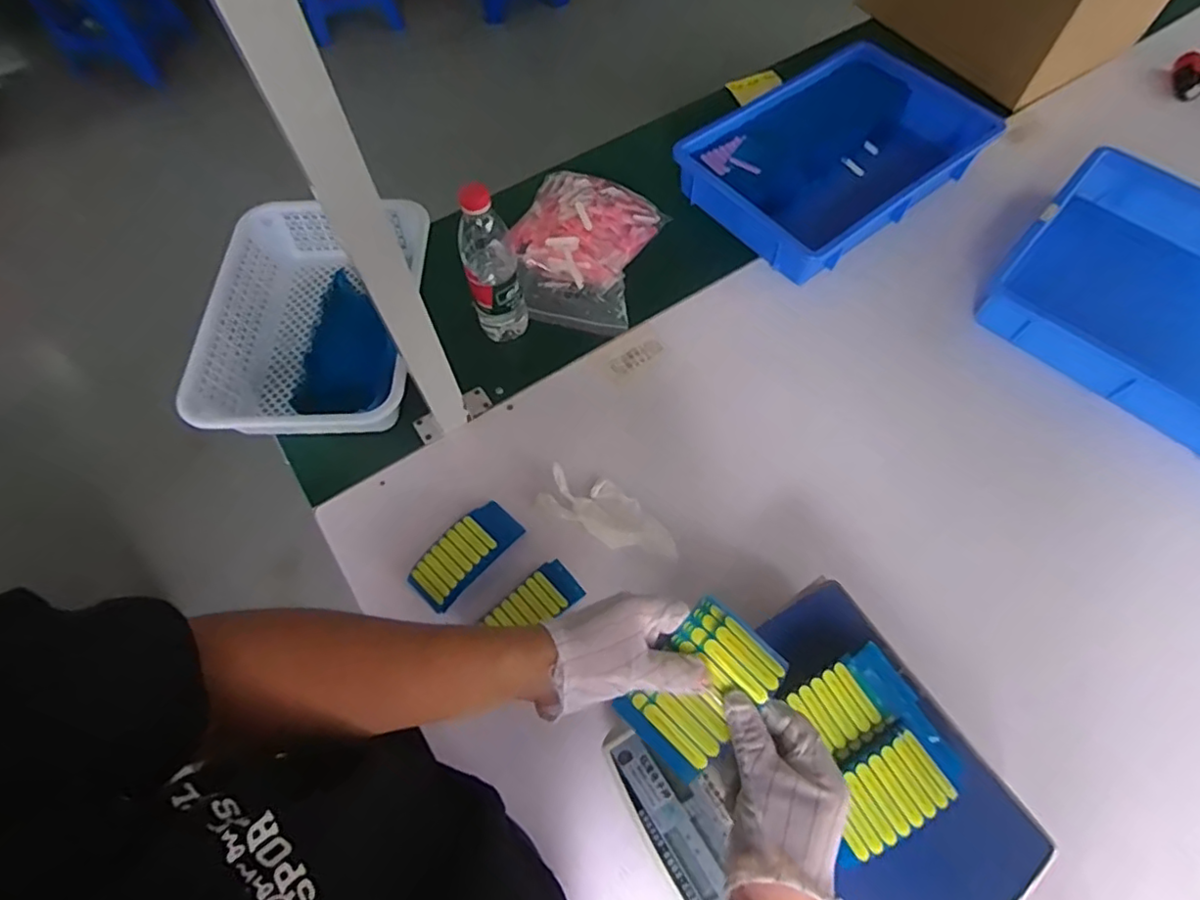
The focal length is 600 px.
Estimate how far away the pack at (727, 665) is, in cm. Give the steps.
Edge pixels: (752, 630), (646, 745)
Actual span: about 10.4 cm
Span in pixels = sqrt((752 - 646)^2 + (745 - 630)^2) = 156 px
Distance = focal length * actual span / span in pixels = 600 * 10.4 / 156 = 40.0 cm
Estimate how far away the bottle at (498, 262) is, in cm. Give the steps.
Edge pixels: (465, 184), (512, 340)
Actual span: about 20.3 cm
Span in pixels = sqrt((512 - 465)^2 + (340 - 184)^2) = 163 px
Distance = focal length * actual span / span in pixels = 600 * 20.3 / 163 = 74.7 cm
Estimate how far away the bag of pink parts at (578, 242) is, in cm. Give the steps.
Edge pixels: (605, 178), (551, 323)
Actual span: about 22.6 cm
Span in pixels = sqrt((605 - 551)^2 + (323 - 178)^2) = 155 px
Distance = focal length * actual span / span in pixels = 600 * 22.6 / 155 = 87.5 cm
